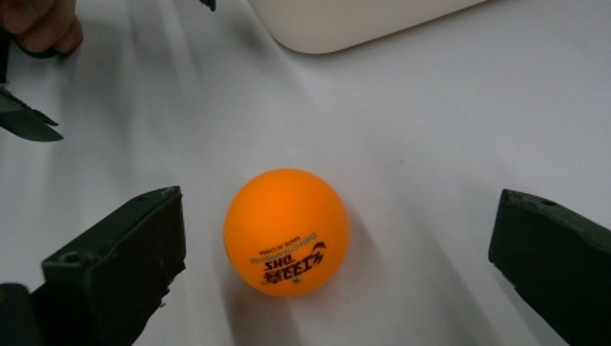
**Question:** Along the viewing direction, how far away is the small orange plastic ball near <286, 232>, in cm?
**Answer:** 8.4 centimetres

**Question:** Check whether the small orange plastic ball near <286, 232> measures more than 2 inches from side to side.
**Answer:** no

